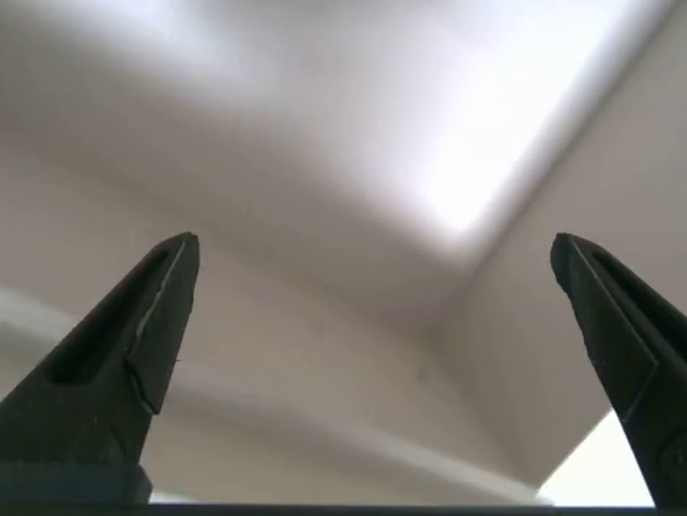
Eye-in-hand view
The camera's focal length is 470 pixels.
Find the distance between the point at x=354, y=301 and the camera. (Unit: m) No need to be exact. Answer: It's roughly 0.30 meters from the lens.
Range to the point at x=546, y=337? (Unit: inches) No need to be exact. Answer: Around 10 inches.
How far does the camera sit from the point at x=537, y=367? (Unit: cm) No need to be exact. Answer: That's 24 centimeters.
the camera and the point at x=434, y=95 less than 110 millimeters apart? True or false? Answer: false
